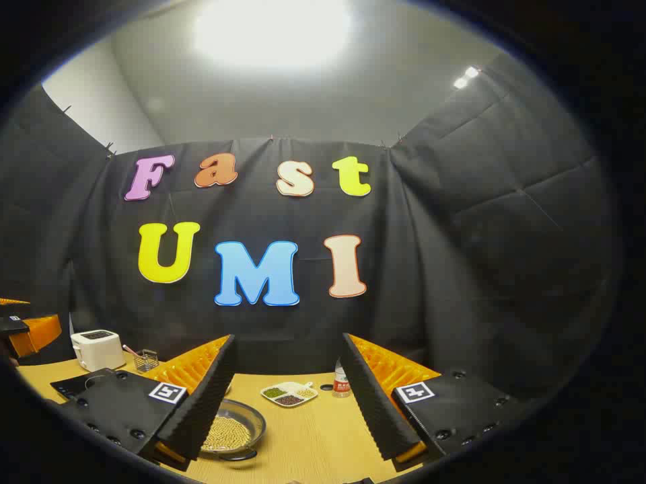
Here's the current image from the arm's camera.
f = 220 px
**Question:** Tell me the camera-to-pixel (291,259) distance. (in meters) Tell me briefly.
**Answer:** 0.90 m or so.

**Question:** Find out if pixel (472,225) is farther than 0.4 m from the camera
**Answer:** Yes

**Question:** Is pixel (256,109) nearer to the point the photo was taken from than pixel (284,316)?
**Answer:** No

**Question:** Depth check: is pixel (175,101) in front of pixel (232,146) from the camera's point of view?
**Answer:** No

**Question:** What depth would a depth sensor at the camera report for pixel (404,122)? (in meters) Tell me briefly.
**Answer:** Approximately 2.19 m.

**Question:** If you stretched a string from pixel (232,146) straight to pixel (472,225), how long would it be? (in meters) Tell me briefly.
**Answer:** Close to 1.23 m.

